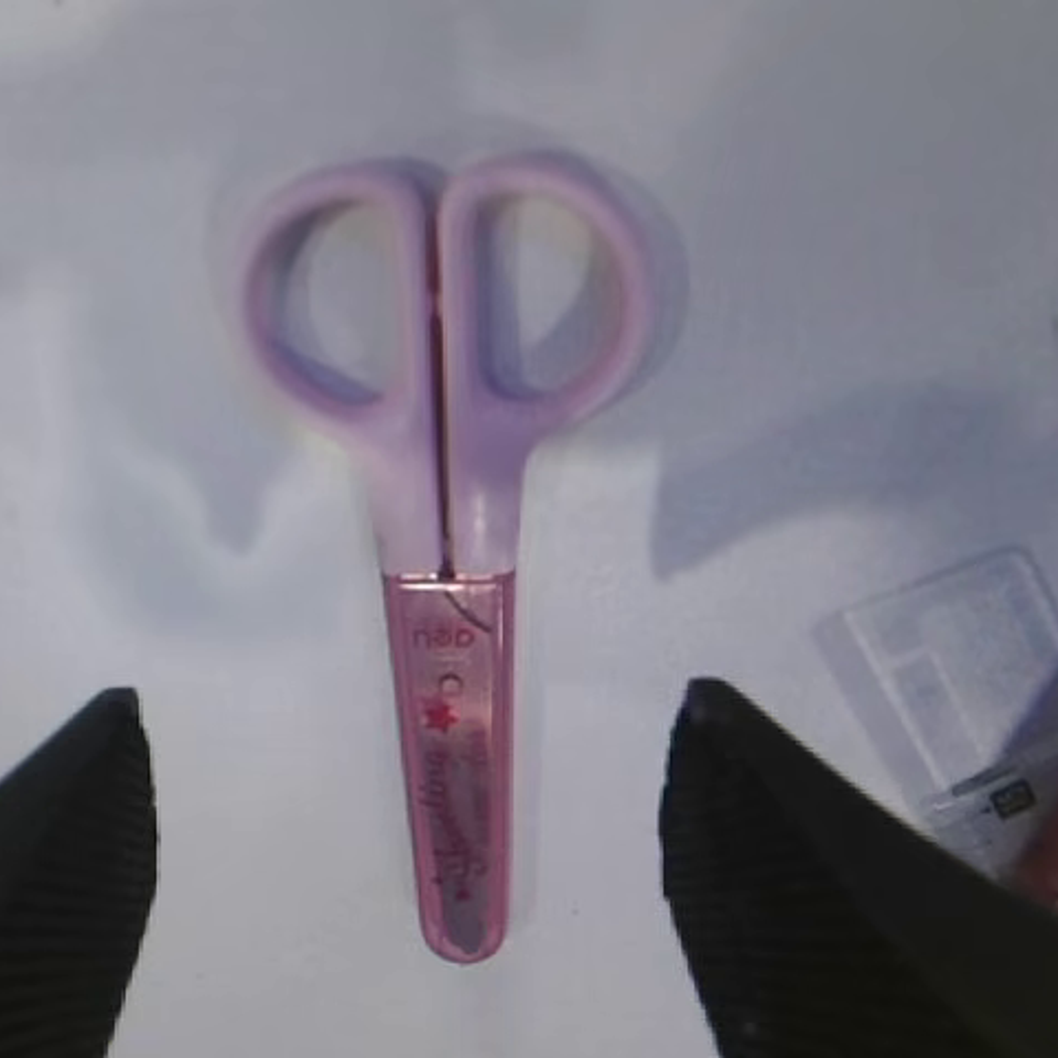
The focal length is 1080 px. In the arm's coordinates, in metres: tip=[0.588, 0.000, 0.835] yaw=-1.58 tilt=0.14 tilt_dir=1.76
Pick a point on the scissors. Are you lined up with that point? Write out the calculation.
Scissors: at (439, 441)
Spot straight below the gripper: (426, 575)
Offset right in the picture: about 0.001 m
Offset up in the picture: about 0.018 m
Picture right, in the arm's axes = (cos(yaw), sin(yaw)) = (cos(-1.58), sin(-1.58)) = (-0.009, -1.000)
Picture up, in the arm's axes = (-sin(yaw), cos(yaw)) = (1.000, -0.009)
Move = offset right * picture right + offset up * picture up = 0.001 * (-0.009, -1.000) + 0.018 * (1.000, -0.009) = (0.018, -0.001) m
Goal = tip + move = (0.588, 0.000) + (0.018, -0.001) = (0.606, -0.001) m
Length of the move = sqrt(0.018^2 + (-0.001)^2) = 0.018 m
Lined up (within 0.02 m)? 0.018 < 0.02, so yes
